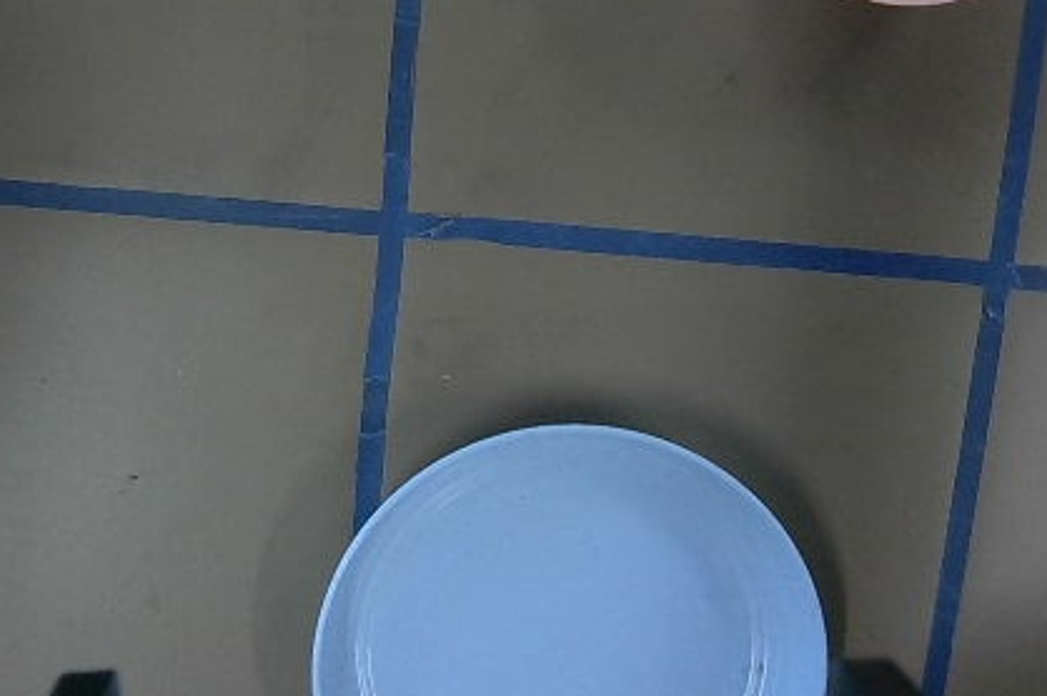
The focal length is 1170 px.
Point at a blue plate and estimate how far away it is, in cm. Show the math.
Position in the image: (569, 654)
Edge pixels: (314, 649), (825, 649)
Size in the image = 825 - 314 = 511 px
Actual size: about 19.9 cm
Distance = focal length * actual size / size in the image = 1170 * 19.9 / 511 = 45.6 cm
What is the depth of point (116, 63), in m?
0.448
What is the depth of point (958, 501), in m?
0.468
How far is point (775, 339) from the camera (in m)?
0.460
